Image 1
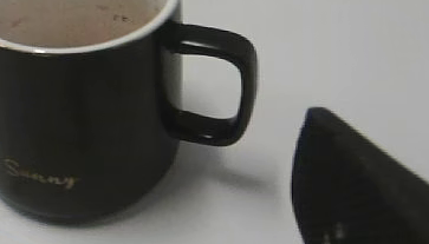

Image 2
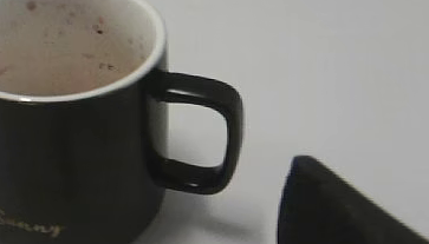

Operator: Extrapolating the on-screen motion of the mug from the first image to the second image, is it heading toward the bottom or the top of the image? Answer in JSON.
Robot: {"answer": "the bottom"}
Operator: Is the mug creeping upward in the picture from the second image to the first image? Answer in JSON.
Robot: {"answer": "yes"}
